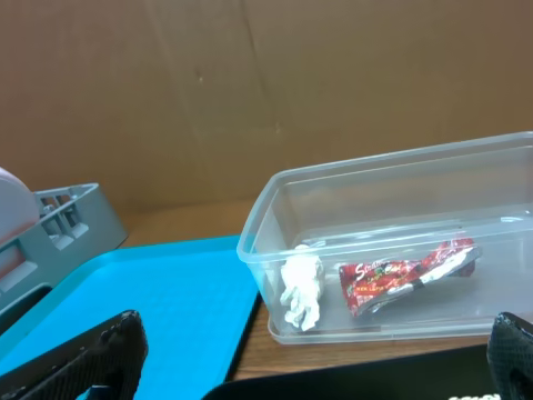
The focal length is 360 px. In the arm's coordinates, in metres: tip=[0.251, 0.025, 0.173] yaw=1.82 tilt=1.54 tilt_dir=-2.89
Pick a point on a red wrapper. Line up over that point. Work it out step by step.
Red wrapper: at (376, 282)
Where the gripper would land: below the image
Offset right in the image ~ 0.025 m
Offset up in the image ~ 0.166 m
Image right, in the arm's axes = (cos(yaw), sin(yaw)) = (cos(1.82), sin(1.82)) = (-0.247, 0.969)
Image up, in the arm's axes = (-sin(yaw), cos(yaw)) = (-0.969, -0.247)
Move = offset right * image right + offset up * image up = 0.025 * (-0.247, 0.969) + 0.166 * (-0.969, -0.247) = (-0.167, -0.017) m
New position = tip + move = (0.251, 0.025) + (-0.167, -0.017) = (0.084, 0.008) m
Distance to move = sqrt((-0.167)**2 + (-0.017)**2) = 0.168 m
Lined up before the move (within 0.02 m)? 0.168 >= 0.02, so no
